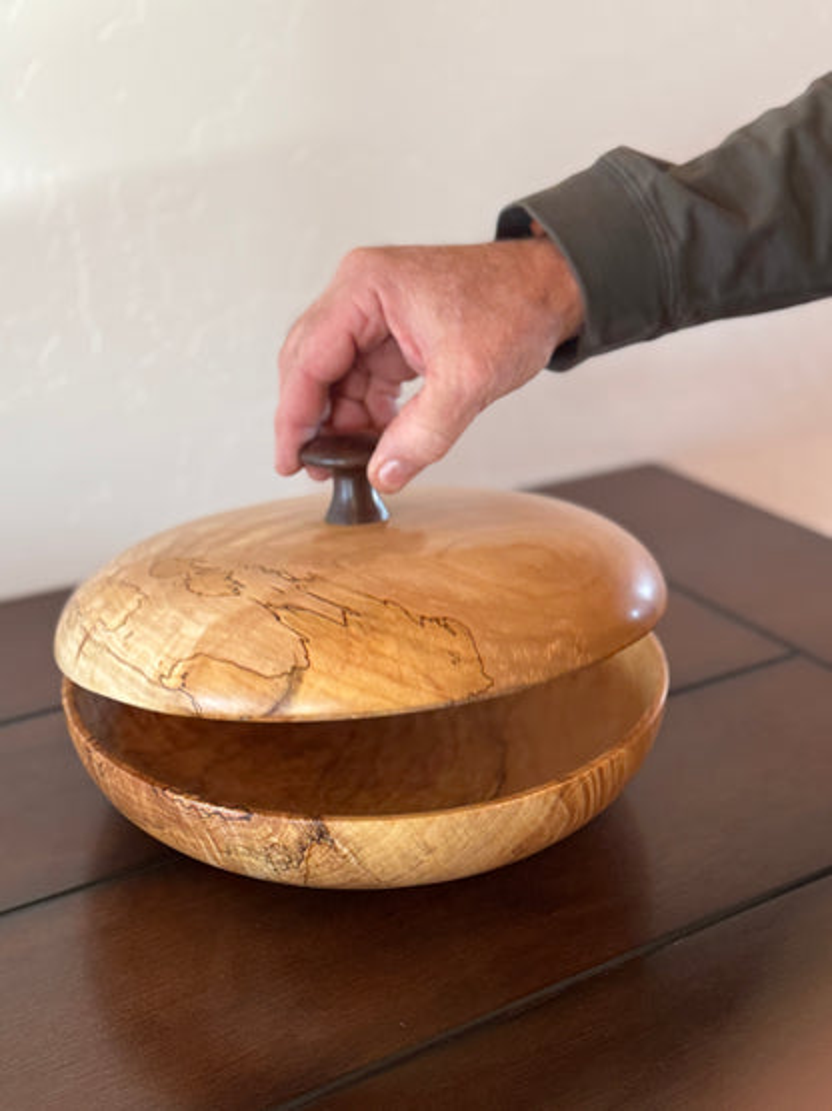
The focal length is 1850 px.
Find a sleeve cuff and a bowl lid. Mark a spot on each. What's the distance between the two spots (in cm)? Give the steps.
Sleeve cuff: at (603, 255), depth ≈ 95.6 cm
Bowl lid: at (357, 609), depth ≈ 82.1 cm
Difference in the image plane ≈ 21.7 cm
Depth difference = 95.6 − 82.1 = 13.5 cm
Total distance = √(difference in the image plane² + depth difference²) = √(21.7² + 13.5²) = 25.6 cm
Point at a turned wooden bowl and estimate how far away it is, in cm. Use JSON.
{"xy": [369, 679], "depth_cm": 79.7}
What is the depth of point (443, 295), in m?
0.915
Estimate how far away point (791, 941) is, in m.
0.820
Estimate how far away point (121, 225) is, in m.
1.282
